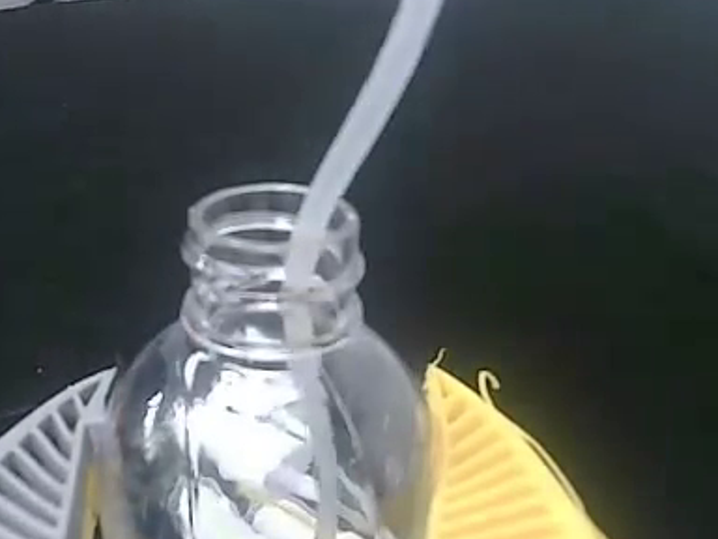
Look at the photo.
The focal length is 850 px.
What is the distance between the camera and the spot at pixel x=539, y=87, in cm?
55.9 centimeters
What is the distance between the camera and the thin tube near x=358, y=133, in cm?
47.2 centimeters
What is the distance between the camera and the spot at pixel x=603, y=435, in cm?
32.0 centimeters
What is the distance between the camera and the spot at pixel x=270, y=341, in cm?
10.4 centimeters
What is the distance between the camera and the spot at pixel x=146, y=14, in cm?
55.5 centimeters
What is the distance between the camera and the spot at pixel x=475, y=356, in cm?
34.2 centimeters
